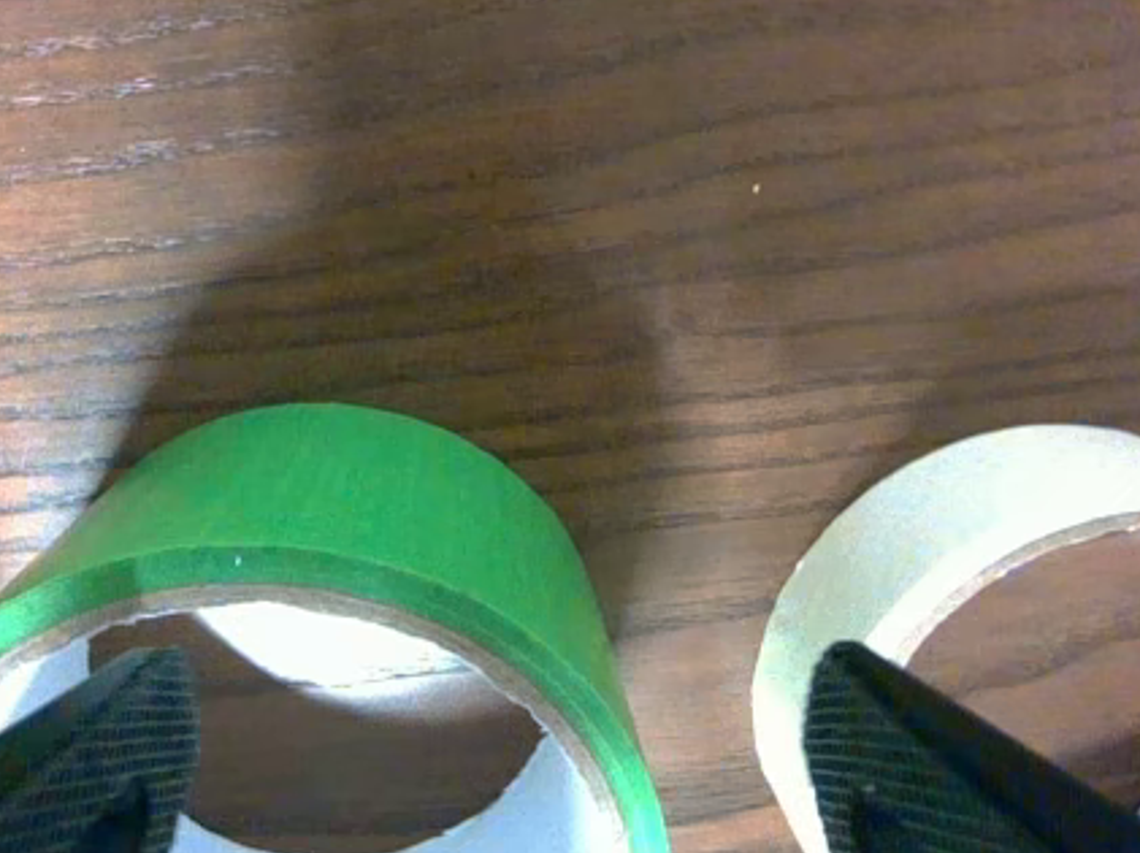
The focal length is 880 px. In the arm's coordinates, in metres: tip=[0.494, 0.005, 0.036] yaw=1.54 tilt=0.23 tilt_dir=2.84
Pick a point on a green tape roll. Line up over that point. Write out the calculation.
Green tape roll: pixel (326, 510)
Going straight down, the gripper lands at: (493, 711)
Error right in the picture ~ -0.019 m
Error up in the picture ~ 0.020 m
Picture right, in the arm's axes = (cos(yaw), sin(yaw)) = (cos(1.54), sin(1.54)) = (0.031, 1.000)
Picture up, in the arm's axes = (-sin(yaw), cos(yaw)) = (-1.000, 0.031)
Move = error right * picture right + error up * picture up = -0.019 * (0.031, 1.000) + 0.020 * (-1.000, 0.031) = (-0.021, -0.018) m
Goal = tip + move = (0.494, 0.005) + (-0.021, -0.018) = (0.473, -0.013) m
Distance to move = sqrt((-0.021)**2 + (-0.018)**2) = 0.028 m
Already lined up (within 0.02 m)? 0.028 >= 0.02, so no
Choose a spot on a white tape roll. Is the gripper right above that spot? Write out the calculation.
White tape roll: pixel (1030, 488)
Going straight down, the gripper lands at: (493, 711)
Error right in the picture ~ 0.078 m
Error up in the picture ~ 0.014 m
Picture right, in the arm's axes = (cos(yaw), sin(yaw)) = (cos(1.54), sin(1.54)) = (0.031, 1.000)
Picture up, in the arm's axes = (-sin(yaw), cos(yaw)) = (-1.000, 0.031)
Move = error right * picture right + error up * picture up = 0.078 * (0.031, 1.000) + 0.014 * (-1.000, 0.031) = (-0.012, 0.078) m
Goal = tip + move = (0.494, 0.005) + (-0.012, 0.078) = (0.482, 0.083) m
Distance to move = sqrt((-0.012)**2 + 0.078**2) = 0.079 m
Lined up (within 0.02 m)? 0.079 >= 0.02, so no
